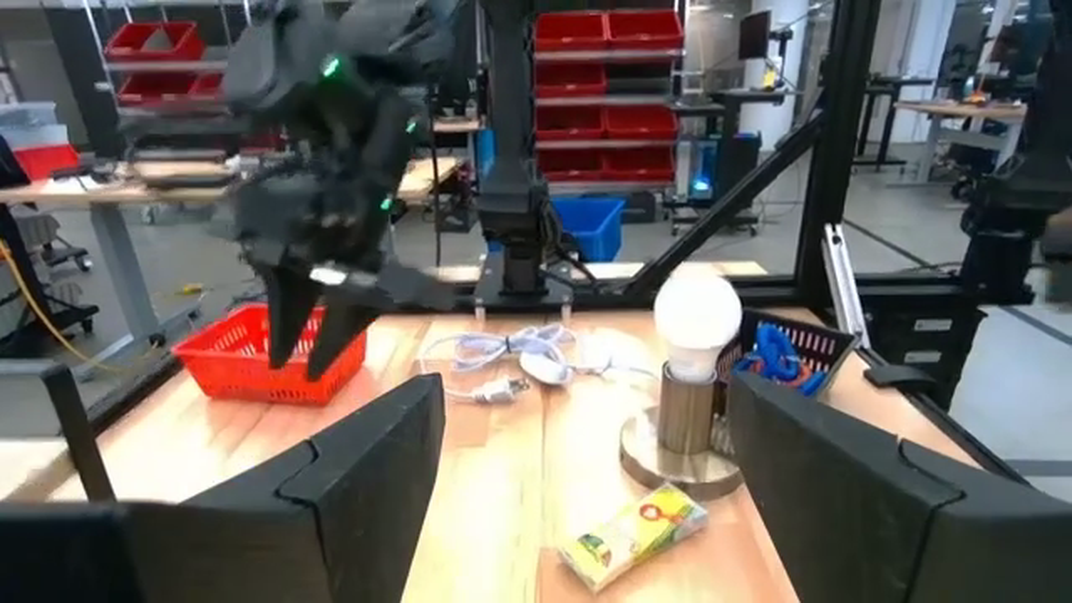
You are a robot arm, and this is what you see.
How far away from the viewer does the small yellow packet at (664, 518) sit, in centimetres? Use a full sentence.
The small yellow packet at (664, 518) lies at roughly 34.5 cm from the camera.
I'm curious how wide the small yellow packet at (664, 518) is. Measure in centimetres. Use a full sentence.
The real width of the small yellow packet at (664, 518) is roughly 3.2 cm.
